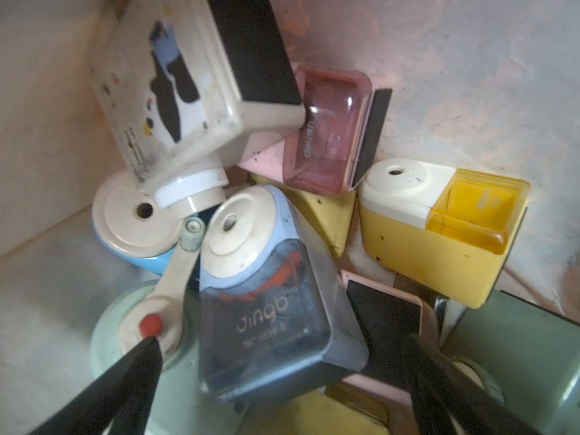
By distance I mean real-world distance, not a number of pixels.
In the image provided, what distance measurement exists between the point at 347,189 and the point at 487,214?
7.0 centimetres

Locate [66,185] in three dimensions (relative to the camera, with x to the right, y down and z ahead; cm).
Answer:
(-12.2, -1.6, 12.7)

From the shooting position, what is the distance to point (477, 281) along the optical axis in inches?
5.24

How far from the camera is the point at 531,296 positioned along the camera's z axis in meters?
0.167

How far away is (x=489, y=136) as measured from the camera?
0.129 m

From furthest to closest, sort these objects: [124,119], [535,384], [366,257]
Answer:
1. [366,257]
2. [535,384]
3. [124,119]

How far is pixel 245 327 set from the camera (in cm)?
9.3

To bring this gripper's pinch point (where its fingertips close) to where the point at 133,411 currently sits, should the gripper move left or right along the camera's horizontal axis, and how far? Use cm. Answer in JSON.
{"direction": "left", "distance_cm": 4.9}

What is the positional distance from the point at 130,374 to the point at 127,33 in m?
0.105

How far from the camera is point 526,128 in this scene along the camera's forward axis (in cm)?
11.6

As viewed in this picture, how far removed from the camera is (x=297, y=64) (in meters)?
0.108

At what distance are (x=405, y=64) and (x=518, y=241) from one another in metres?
0.122

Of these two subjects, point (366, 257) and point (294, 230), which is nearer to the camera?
point (294, 230)

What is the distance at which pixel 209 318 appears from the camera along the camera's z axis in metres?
0.103

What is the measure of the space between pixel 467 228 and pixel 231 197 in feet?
0.390

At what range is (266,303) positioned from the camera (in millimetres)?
93

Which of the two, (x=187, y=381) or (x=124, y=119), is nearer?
(x=124, y=119)

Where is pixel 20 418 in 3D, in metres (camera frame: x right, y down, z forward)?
(-0.129, 0.090, 0.112)

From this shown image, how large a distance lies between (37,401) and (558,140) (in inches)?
10.74

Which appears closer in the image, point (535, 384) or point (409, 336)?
point (409, 336)

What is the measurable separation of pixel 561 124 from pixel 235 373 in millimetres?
162

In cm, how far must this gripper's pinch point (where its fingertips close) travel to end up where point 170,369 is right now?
6.2

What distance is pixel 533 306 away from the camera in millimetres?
132

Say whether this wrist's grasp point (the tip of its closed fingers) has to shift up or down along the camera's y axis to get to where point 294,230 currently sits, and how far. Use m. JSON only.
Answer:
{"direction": "up", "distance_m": 0.044}

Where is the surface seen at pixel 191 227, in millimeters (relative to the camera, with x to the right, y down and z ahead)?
(-50, 4, 119)

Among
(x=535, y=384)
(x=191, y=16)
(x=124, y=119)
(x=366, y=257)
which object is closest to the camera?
(x=191, y=16)

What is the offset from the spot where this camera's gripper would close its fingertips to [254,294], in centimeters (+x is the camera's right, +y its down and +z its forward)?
(-1.1, -2.1, 0.1)
